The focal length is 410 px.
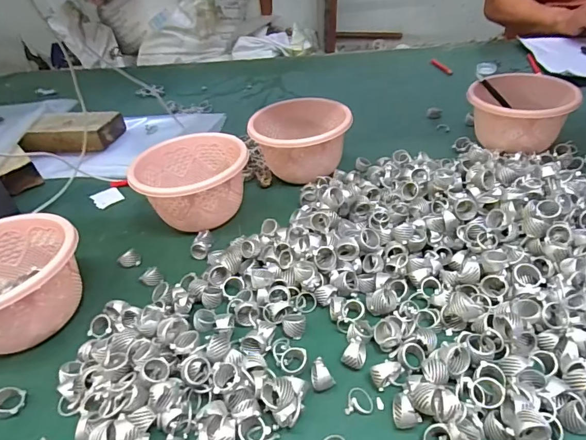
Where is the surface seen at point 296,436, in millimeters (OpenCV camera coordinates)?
(3, 170, 325)

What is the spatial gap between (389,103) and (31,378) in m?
0.722

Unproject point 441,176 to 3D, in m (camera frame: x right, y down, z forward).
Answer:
(0.174, -0.050, 0.472)

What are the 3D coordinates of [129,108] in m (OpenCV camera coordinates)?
(-0.395, -0.269, 1.032)

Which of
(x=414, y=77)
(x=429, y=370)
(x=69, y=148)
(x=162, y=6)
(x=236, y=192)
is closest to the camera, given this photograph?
(x=429, y=370)

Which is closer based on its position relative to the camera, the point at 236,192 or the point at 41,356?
the point at 41,356

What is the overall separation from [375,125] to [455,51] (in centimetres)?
49.7

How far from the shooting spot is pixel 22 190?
2.311 ft

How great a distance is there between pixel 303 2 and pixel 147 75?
3.971 ft

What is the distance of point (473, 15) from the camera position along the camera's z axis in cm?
187.4

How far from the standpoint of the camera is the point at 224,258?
469 mm

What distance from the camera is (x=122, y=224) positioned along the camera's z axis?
597 mm

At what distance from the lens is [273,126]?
0.652m

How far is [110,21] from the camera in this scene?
6.377ft

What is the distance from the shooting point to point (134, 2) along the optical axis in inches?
76.36

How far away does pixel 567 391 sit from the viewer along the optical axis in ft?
0.986

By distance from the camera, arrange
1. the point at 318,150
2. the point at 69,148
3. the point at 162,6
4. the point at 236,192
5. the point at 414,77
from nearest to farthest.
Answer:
the point at 236,192
the point at 318,150
the point at 69,148
the point at 414,77
the point at 162,6

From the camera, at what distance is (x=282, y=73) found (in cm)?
105.3

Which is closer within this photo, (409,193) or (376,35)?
(409,193)

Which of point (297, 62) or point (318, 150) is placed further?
point (297, 62)

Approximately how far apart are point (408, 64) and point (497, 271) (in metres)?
0.753

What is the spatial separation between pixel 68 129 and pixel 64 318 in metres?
0.497

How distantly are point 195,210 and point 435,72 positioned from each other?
0.679 m
